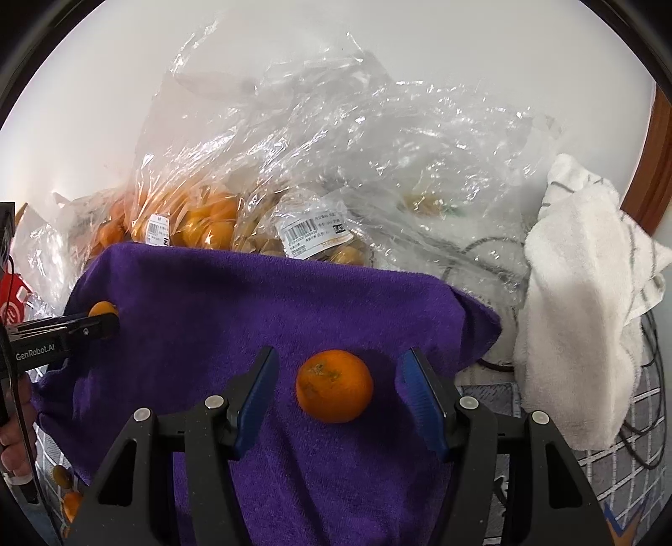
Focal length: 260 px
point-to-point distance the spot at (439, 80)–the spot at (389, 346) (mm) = 246
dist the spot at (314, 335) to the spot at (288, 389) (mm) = 39
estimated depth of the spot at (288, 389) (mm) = 147
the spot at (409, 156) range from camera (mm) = 193
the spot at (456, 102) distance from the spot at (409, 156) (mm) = 66
